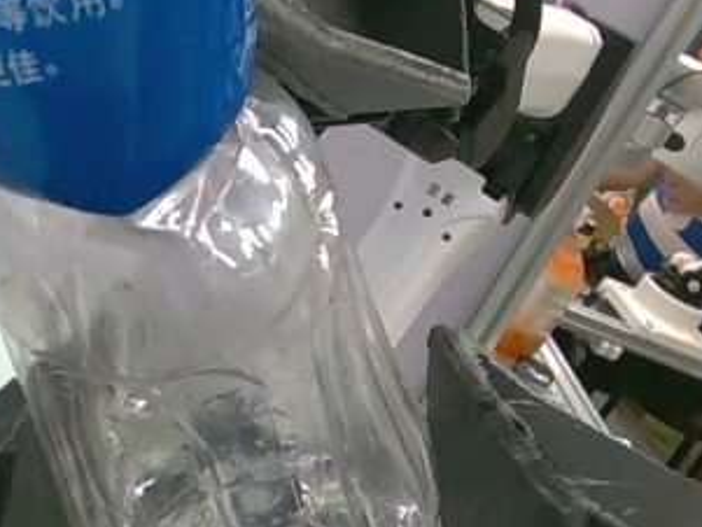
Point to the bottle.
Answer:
(206,448)

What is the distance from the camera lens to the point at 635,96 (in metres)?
0.795

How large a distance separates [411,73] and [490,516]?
0.219 feet

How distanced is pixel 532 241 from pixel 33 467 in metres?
0.755

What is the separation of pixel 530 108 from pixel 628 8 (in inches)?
12.67

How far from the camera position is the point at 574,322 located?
4.404 ft

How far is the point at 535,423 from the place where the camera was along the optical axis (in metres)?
0.105

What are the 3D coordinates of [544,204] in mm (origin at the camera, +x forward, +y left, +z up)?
(551, -114, 36)

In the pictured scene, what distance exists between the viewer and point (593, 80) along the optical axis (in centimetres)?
51.8

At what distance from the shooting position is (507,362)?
113.9 centimetres

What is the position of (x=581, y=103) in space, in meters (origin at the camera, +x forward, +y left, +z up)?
(0.523, -0.130, 0.090)

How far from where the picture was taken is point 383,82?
0.137 metres

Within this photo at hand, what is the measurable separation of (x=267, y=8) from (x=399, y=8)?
0.143ft

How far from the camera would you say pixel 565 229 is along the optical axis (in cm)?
82.9

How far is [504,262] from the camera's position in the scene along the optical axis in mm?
848
